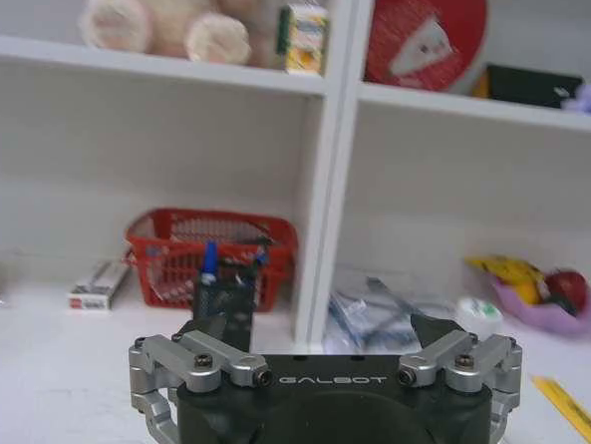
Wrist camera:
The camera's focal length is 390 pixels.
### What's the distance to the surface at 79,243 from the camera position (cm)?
71.5 centimeters from the camera.

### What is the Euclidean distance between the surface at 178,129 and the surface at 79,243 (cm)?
~28.4 centimeters

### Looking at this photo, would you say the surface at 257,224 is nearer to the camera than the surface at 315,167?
no

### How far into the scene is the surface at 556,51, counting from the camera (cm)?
About 67.8 centimeters.

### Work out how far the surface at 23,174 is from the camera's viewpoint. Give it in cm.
It's 67.3 centimeters away.

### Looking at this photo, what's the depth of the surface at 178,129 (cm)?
67.2 centimeters or so.

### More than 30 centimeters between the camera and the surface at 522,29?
yes

